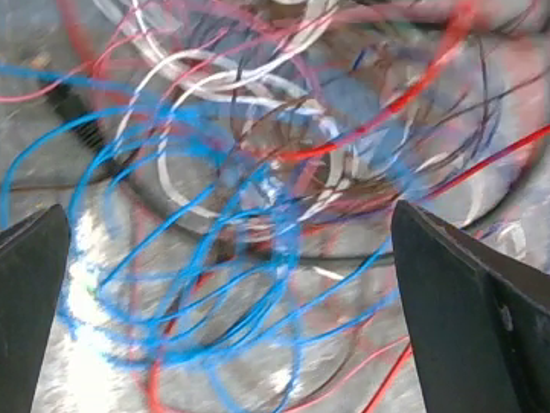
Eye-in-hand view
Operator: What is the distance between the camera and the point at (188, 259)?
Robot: 27.3 cm.
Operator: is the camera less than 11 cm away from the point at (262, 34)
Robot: No.
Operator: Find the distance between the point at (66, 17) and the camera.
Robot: 23.7 cm.
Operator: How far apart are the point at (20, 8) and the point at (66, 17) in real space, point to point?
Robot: 1.8 cm.
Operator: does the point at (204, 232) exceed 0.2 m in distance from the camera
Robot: Yes.
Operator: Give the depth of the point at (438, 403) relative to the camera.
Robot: 12.2 cm.
